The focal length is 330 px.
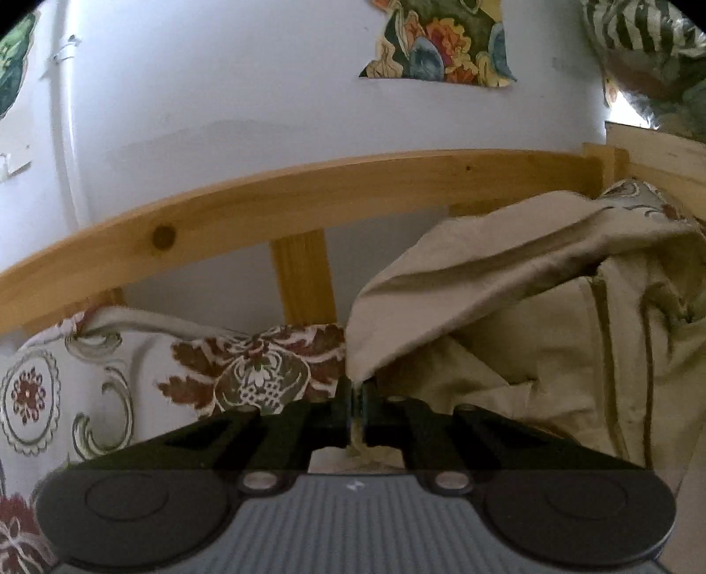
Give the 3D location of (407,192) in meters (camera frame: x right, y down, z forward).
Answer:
(0.045, -0.100, 0.273)

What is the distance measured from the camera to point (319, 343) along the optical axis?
0.254 meters

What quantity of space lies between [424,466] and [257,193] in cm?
22.0

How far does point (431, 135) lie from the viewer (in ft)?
1.053

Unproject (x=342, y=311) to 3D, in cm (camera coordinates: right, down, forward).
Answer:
(-1.2, 0.4, 29.8)

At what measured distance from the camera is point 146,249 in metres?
0.209

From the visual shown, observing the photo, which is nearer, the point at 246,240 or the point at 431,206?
the point at 246,240

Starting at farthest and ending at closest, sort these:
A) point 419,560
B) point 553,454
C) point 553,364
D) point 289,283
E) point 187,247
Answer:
1. point 289,283
2. point 187,247
3. point 553,364
4. point 553,454
5. point 419,560

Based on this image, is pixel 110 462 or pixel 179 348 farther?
pixel 179 348

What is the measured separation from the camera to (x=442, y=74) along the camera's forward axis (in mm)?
299

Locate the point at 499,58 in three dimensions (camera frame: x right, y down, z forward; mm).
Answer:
(190, -329, 311)

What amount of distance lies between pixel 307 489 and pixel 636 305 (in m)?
0.189

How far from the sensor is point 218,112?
23.9 centimetres

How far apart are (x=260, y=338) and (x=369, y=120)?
23.3cm

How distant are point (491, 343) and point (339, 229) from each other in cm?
15.9

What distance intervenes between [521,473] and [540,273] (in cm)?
11.1

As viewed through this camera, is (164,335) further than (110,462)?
Yes

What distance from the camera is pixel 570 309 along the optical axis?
0.140 m

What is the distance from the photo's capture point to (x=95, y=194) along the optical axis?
0.218 m

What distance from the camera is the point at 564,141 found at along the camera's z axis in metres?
0.392

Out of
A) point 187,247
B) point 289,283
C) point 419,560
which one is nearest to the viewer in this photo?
point 419,560

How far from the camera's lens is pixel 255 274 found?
10.10 inches

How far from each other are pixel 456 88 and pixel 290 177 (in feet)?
0.792
